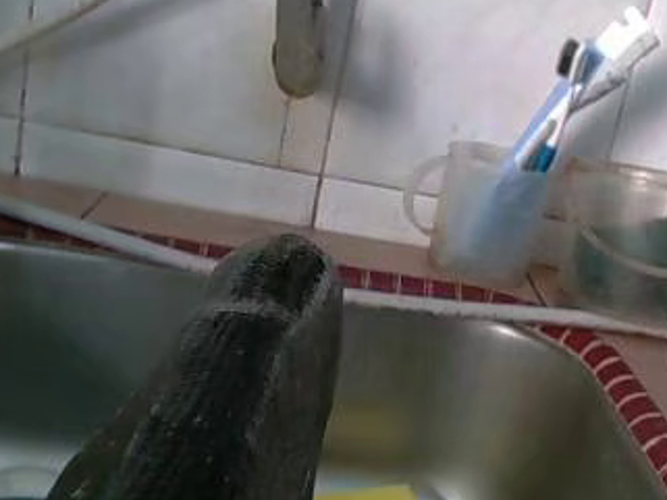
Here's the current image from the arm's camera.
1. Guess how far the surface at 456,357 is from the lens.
approx. 50.3 centimeters
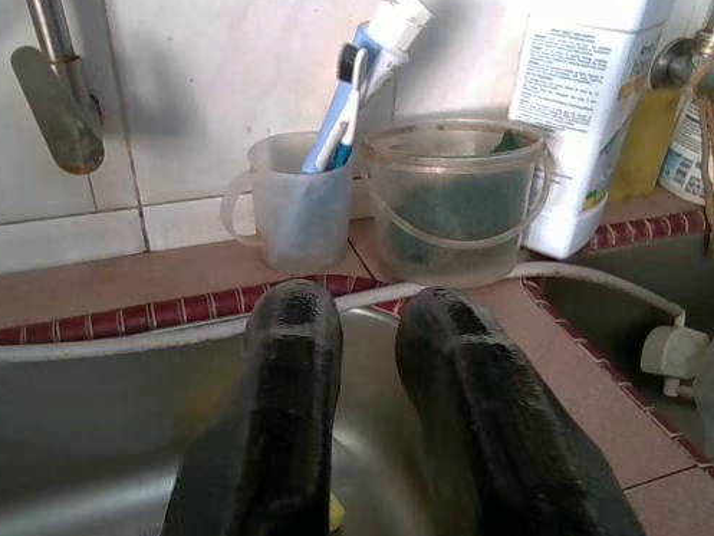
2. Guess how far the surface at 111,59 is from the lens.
approx. 34.5 centimeters
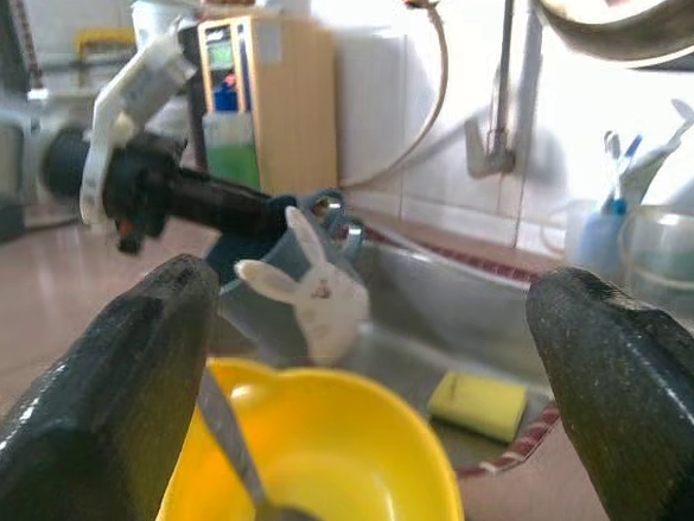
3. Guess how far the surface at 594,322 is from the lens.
approx. 7.6 centimeters
